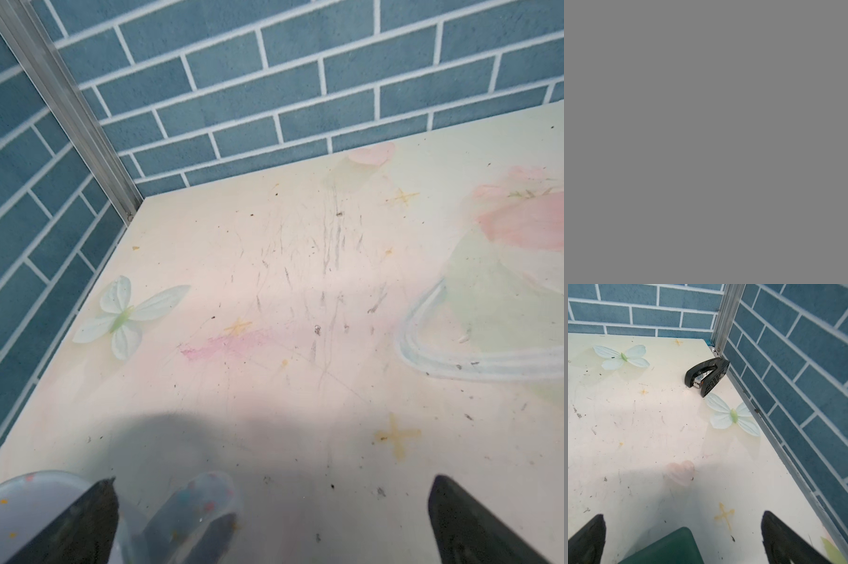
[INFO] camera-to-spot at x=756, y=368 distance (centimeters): 38.6
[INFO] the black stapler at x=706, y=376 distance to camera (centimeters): 30.4
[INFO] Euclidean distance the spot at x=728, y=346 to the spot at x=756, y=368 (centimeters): 12.8
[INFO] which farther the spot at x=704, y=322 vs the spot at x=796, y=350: spot at x=704, y=322
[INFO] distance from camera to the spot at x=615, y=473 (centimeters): 16.5
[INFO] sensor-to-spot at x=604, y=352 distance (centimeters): 28.5
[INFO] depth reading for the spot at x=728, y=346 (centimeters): 46.7
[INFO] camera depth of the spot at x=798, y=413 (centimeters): 31.0
